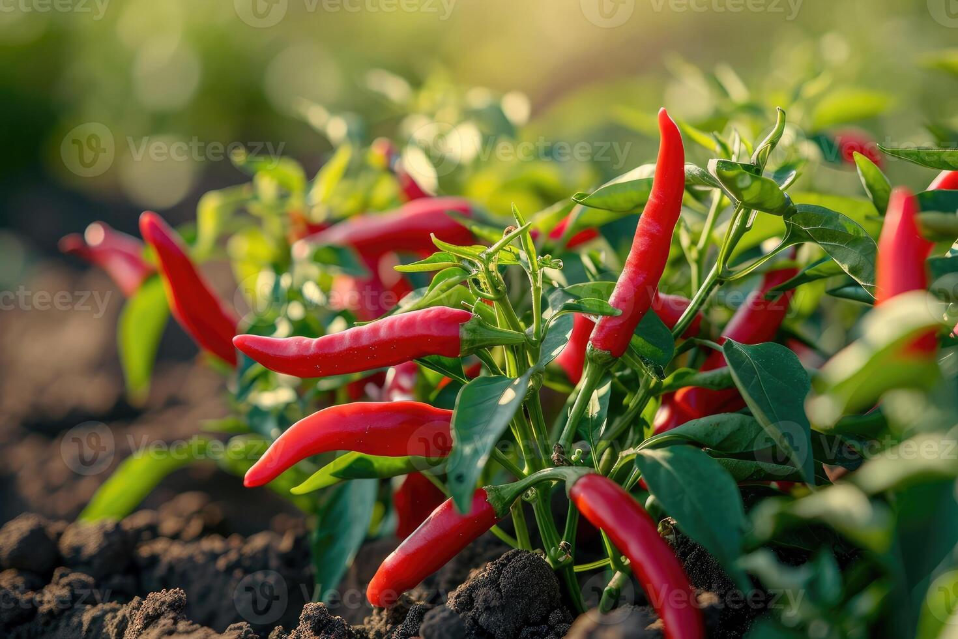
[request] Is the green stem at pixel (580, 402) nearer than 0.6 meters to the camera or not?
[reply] yep
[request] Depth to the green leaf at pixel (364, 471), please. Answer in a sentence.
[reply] The estimated depth of the green leaf at pixel (364, 471) from the camera is 0.423 meters.
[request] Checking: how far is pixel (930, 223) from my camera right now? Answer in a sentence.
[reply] Pixel (930, 223) appears at a camera distance of 0.375 meters.
